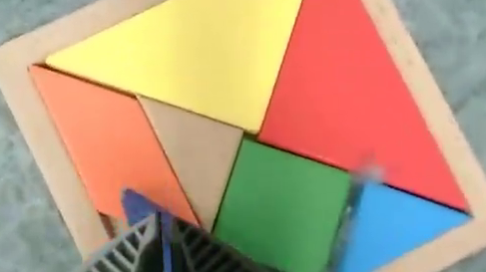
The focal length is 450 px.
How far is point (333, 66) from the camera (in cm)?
13.9
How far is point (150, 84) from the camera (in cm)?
13.7
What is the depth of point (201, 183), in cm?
13.5
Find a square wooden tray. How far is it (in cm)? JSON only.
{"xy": [16, 66], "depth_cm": 13.8}
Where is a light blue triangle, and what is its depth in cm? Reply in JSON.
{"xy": [396, 226], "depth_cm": 13.5}
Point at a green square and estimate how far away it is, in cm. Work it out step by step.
Position in the image: (284, 207)
Endpoints: (226, 191), (338, 232)
Size in pixels = √((338 - 226)² + (232 - 191)²) = 119 px
Physical size ≈ 3.5 cm
Depth = focal length × physical size / size in pixels = 450 × 3.5 / 119 = 13.2 cm
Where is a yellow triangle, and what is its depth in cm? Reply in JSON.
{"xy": [191, 47], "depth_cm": 13.8}
